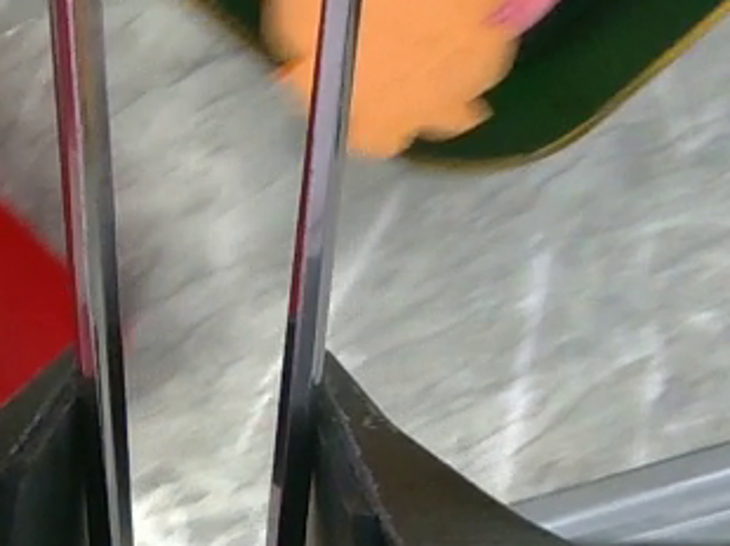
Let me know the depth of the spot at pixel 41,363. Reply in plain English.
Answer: The distance from the camera to the spot at pixel 41,363 is 18.4 cm.
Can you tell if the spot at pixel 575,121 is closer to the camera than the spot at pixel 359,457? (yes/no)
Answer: no
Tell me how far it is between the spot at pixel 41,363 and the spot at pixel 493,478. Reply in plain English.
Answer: The vector from the spot at pixel 41,363 to the spot at pixel 493,478 has a length of 14.1 cm.
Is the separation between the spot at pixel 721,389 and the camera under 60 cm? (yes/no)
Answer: yes
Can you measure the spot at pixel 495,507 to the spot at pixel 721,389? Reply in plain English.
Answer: The spot at pixel 495,507 and the spot at pixel 721,389 are 18.9 cm apart.
